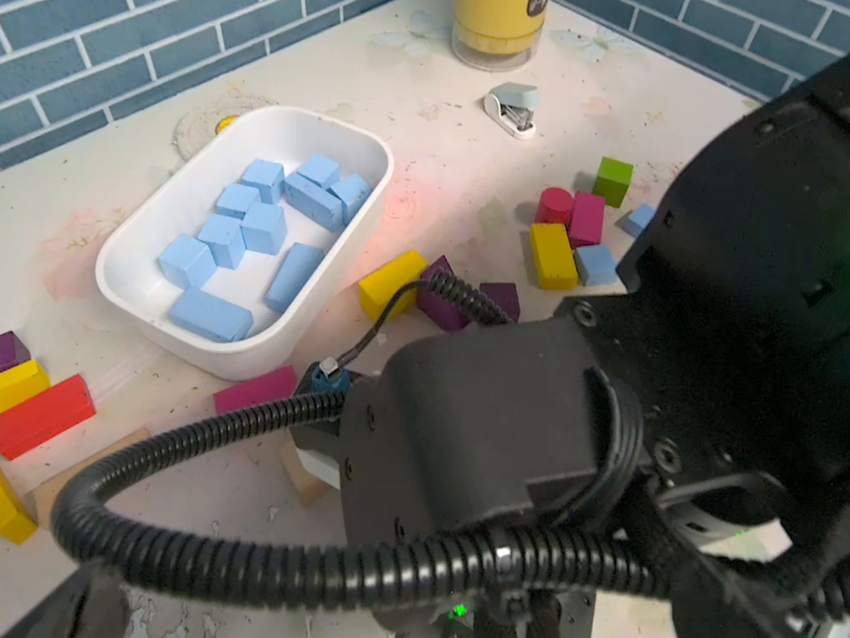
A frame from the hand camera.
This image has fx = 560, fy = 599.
The lateral correction needed for the blue block at (x=203, y=315) is to the left.
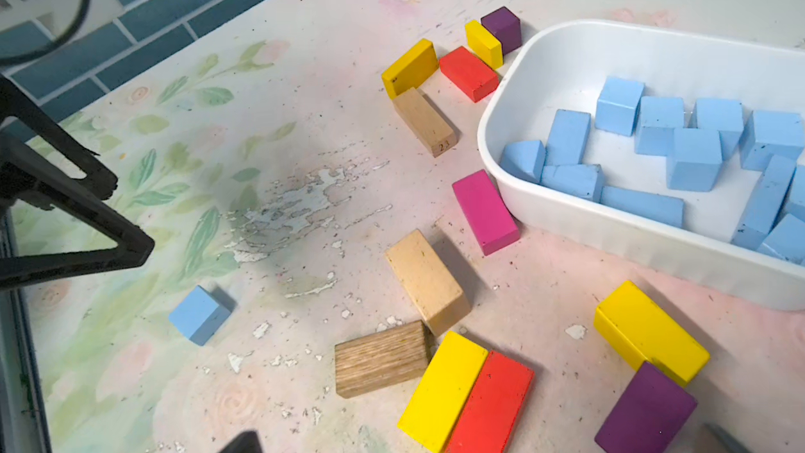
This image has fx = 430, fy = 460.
The lateral correction needed for the pink block at (x=493, y=227) is to the right.
